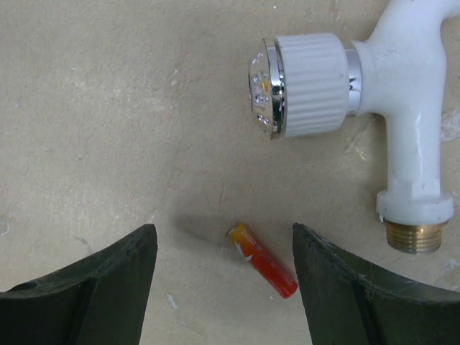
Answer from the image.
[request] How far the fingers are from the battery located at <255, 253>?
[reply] Around 1.9 cm
